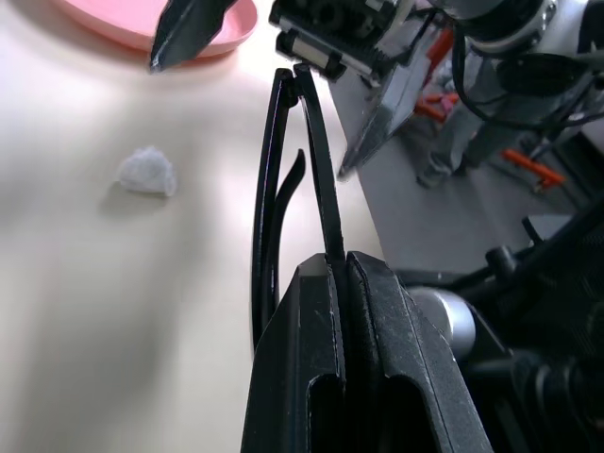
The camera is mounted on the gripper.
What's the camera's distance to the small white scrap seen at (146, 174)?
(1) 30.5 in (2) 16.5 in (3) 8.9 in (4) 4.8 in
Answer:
(3) 8.9 in
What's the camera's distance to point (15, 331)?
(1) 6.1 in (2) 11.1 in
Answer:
(1) 6.1 in
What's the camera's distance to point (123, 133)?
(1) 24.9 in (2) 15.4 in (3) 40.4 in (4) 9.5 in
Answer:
(4) 9.5 in
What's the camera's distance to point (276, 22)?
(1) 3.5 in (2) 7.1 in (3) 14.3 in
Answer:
(2) 7.1 in
